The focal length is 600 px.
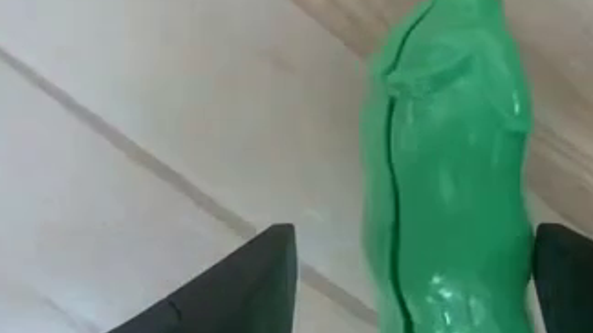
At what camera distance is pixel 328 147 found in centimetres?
12.6

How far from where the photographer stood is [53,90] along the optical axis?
12.9 cm

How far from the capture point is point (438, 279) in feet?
0.333

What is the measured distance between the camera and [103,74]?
0.126 m

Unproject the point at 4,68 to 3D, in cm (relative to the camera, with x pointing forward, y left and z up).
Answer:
(12.8, 5.9, 2.0)

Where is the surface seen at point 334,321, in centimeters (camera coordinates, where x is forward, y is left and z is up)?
(13.9, -0.9, -3.6)

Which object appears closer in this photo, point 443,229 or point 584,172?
point 443,229

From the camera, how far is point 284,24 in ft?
0.390

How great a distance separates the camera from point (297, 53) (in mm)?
121

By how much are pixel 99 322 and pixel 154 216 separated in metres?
0.031

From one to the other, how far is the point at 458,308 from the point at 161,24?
0.258 ft

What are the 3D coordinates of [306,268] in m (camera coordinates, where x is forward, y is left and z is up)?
(0.135, -0.003, -0.023)

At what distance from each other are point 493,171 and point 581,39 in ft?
0.124

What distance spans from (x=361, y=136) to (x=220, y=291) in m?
0.056

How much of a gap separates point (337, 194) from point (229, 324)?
0.205ft

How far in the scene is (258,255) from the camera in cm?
9.2

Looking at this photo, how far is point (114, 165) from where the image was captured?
0.434 feet

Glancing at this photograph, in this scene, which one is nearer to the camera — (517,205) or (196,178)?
(517,205)

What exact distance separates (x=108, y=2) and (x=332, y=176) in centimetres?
5.7

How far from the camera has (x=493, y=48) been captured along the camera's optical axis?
0.098 m

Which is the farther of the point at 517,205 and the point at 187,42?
the point at 187,42
